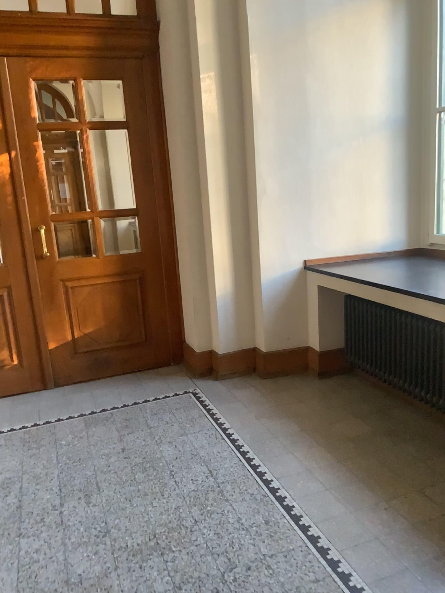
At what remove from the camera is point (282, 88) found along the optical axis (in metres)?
3.69

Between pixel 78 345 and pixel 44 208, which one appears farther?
pixel 78 345

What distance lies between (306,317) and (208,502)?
6.41 feet

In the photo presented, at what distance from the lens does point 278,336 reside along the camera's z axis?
411 cm

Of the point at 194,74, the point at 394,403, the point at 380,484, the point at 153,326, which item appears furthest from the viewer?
the point at 153,326

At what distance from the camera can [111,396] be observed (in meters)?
3.91

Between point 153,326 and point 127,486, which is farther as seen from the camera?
point 153,326

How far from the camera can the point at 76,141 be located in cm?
392

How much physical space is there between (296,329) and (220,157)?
1.53 meters

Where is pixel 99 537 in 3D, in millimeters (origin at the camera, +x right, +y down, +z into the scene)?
(-565, 1148, 2293)

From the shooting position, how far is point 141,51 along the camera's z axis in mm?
3961

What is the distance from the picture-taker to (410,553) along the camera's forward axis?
81.7 inches

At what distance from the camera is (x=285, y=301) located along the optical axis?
4.04 m

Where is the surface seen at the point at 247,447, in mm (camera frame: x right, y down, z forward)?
(161, 954, 3002)

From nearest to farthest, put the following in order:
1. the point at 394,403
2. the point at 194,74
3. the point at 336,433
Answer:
1. the point at 336,433
2. the point at 394,403
3. the point at 194,74

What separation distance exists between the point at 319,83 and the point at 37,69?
2.14m

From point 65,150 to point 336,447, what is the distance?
9.72 feet

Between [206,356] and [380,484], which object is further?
[206,356]

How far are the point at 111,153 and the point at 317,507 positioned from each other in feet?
10.0

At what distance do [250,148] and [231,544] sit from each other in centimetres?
274

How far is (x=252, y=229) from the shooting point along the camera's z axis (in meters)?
3.88

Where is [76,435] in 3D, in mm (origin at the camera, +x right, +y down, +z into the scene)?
(-961, 965, 3279)

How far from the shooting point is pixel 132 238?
4.25 meters
